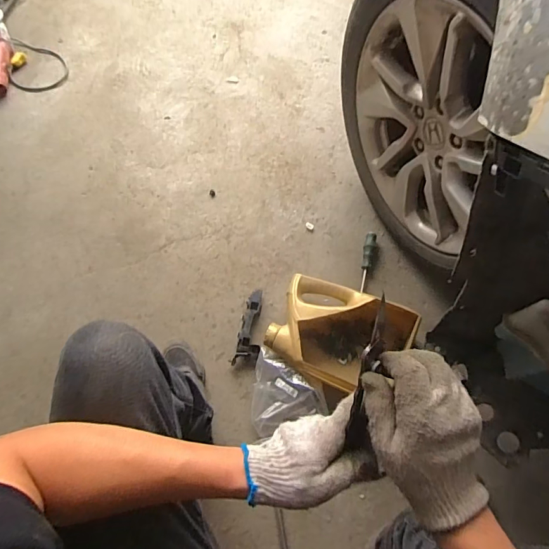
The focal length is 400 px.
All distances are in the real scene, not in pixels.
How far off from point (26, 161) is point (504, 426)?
51.10 inches

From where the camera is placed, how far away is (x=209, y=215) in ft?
3.46

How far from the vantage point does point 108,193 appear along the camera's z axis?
3.570 ft

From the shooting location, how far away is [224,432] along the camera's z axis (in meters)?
0.86

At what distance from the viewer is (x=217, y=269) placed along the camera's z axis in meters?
0.99

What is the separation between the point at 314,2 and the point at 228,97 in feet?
1.68

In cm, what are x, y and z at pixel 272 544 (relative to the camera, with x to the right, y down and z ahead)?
(-0.3, 52.0, 77.5)

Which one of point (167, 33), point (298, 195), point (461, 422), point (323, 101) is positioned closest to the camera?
point (461, 422)

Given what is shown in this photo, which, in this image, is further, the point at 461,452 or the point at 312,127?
the point at 312,127

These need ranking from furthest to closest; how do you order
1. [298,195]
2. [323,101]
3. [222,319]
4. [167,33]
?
[167,33] > [323,101] > [298,195] > [222,319]

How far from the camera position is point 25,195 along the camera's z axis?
3.547 ft

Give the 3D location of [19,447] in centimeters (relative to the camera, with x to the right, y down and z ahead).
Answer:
(-21.9, 14.9, 34.5)

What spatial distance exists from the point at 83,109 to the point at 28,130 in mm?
164

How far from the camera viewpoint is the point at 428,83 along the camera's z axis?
2.305 ft

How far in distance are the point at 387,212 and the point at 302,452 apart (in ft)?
2.42

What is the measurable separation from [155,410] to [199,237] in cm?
63.7

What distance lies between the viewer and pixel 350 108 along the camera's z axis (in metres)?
0.95

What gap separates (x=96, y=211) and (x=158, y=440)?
2.763ft

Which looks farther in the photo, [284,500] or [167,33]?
[167,33]

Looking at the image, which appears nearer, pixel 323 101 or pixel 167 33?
pixel 323 101

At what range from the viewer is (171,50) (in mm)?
1302

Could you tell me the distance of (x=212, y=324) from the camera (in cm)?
94.3

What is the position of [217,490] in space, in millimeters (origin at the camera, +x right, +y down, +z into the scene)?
(-53, 201, 373)
